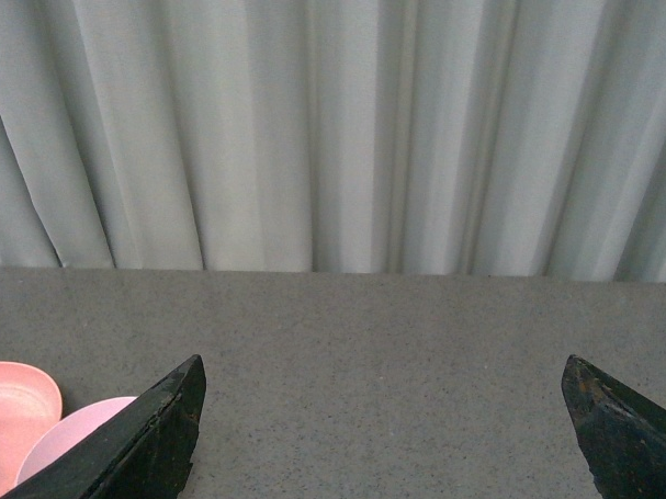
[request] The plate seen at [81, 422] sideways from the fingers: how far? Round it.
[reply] 24 cm to the left
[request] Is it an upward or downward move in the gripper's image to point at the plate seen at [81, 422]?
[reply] down
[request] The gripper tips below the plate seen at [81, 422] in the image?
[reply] no
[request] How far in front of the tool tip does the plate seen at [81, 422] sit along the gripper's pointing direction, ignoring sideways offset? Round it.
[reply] 19 cm
